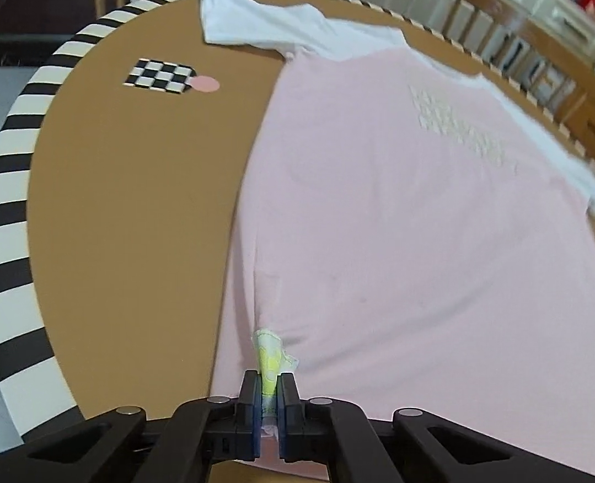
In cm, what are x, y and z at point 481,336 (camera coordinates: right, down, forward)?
(13.1, 6.4, 26.6)

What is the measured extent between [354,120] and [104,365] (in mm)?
293

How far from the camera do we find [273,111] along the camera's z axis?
0.334 m

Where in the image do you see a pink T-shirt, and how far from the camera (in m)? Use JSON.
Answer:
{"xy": [403, 231], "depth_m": 0.297}

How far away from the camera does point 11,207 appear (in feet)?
0.659

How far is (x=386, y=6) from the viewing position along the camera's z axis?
1167 millimetres

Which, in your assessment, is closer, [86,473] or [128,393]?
[86,473]

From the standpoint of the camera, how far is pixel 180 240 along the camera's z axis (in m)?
0.230

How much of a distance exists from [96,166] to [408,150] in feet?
0.866

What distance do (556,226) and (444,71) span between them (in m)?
0.271

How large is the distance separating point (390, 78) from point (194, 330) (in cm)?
37.9

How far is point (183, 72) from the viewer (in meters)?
0.333

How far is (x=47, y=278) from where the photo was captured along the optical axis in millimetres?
187

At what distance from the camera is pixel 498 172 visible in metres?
0.412

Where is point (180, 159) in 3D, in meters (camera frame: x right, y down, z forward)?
(-0.079, -0.057, 0.269)

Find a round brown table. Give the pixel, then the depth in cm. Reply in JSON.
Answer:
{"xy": [133, 231], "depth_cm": 22.3}

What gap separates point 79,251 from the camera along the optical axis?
20.3 centimetres

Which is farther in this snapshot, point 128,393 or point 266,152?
point 266,152

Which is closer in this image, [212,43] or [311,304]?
[311,304]

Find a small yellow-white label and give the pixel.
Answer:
(272, 358)
